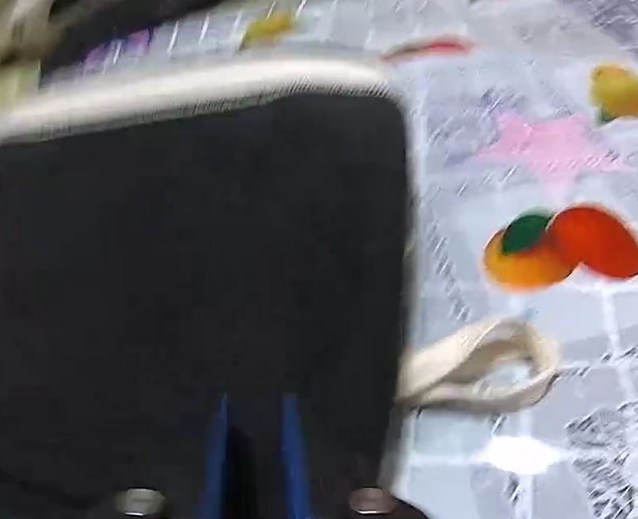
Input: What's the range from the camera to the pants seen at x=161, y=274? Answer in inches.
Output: 7
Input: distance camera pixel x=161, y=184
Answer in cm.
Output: 23
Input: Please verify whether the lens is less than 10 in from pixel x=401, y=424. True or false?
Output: True.
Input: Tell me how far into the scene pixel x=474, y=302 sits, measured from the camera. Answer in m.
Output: 0.21
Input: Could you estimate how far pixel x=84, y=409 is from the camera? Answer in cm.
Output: 15
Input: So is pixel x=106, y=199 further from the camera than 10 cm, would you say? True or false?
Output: True.
